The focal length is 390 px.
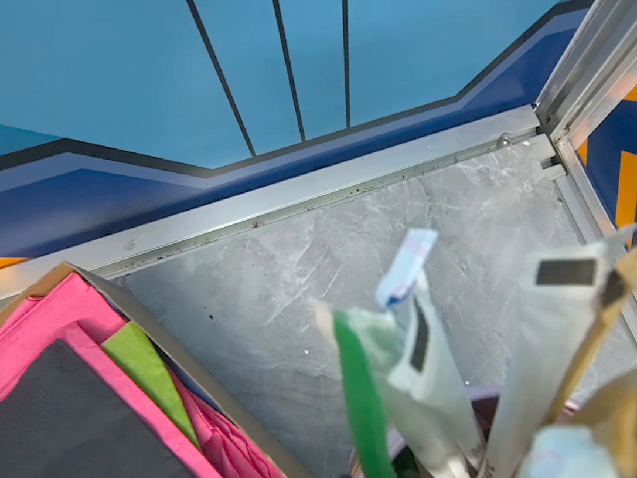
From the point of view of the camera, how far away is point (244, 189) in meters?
0.33

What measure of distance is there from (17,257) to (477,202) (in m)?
0.34

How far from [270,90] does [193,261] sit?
4.83 inches

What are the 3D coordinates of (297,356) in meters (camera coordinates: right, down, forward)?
(-0.012, 0.073, 0.263)

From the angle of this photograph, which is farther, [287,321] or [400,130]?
[400,130]

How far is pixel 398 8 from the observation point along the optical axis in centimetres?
22.4

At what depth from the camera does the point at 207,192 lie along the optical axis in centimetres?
32.1

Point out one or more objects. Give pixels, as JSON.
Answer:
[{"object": "green packet", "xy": [368, 415]}]

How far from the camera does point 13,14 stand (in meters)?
0.18

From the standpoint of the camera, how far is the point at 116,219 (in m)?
0.32

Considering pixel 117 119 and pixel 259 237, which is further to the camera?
pixel 259 237

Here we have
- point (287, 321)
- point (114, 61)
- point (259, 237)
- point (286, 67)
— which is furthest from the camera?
point (259, 237)

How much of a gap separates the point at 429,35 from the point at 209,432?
0.25 meters

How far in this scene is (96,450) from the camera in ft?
0.70

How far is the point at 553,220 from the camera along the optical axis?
11.08 inches

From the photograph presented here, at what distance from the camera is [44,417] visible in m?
0.23

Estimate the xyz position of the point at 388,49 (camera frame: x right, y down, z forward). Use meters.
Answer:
(0.045, -0.109, 0.248)
